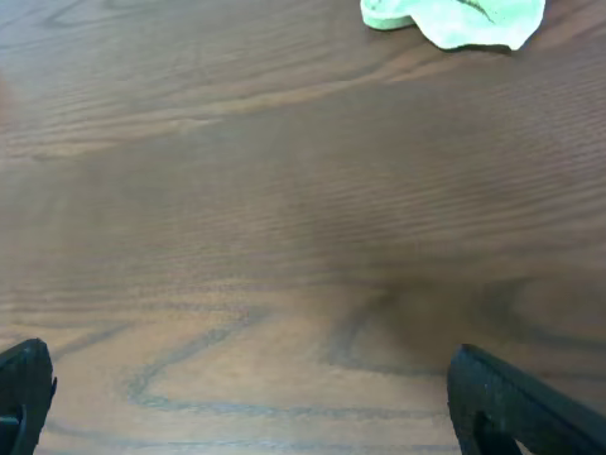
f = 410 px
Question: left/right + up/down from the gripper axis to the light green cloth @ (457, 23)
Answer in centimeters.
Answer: 16.7 to the right, 8.3 up

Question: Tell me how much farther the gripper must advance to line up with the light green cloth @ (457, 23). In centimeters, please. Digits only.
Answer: 29.0

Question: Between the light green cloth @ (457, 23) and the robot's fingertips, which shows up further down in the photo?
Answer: the robot's fingertips

